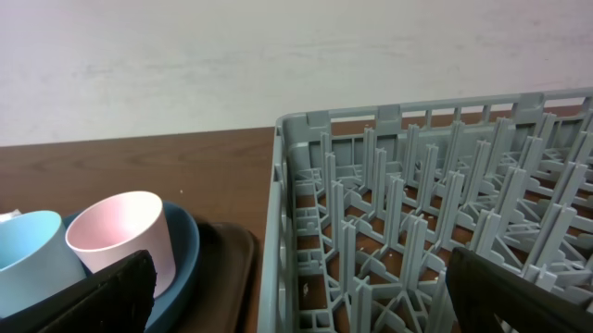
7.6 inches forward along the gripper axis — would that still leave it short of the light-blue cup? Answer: no
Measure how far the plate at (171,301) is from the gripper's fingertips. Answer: roughly 7.0 inches
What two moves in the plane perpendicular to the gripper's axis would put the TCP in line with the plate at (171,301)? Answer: Shift 3.7 inches to the left and 4.7 inches down.
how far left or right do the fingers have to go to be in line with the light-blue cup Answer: Probably 7.7 inches to the left.
